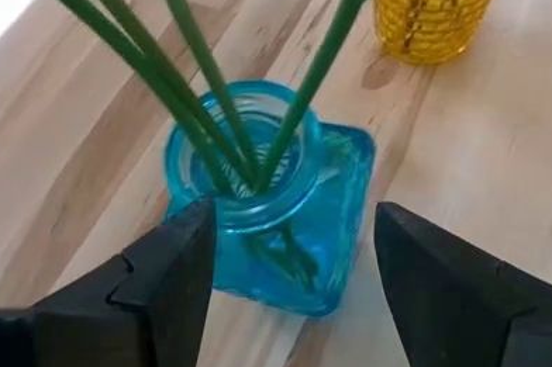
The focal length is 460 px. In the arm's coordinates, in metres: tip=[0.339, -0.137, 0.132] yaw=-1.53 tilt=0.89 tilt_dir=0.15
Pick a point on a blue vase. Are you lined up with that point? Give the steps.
Blue vase: pixel (272, 218)
Going straight down, the gripper lands at: (309, 263)
Gap right in the picture: about -0.008 m
Gap up in the picture: about 0.005 m
Picture right, in the arm's axes = (cos(yaw), sin(yaw)) = (cos(-1.53), sin(-1.53)) = (0.041, -0.999)
Picture up, in the arm's axes = (-sin(yaw), cos(yaw)) = (0.999, 0.041)
Move = gap right * picture right + gap up * picture up = -0.008 * (0.041, -0.999) + 0.005 * (0.999, 0.041) = (0.005, 0.008) m
Target = tip + move = (0.339, -0.137) + (0.005, 0.008) = (0.344, -0.129) m
Distance to move = sqrt(0.005^2 + 0.008^2) = 0.009 m
Lined up (within 0.02 m)? 0.009 < 0.02, so yes
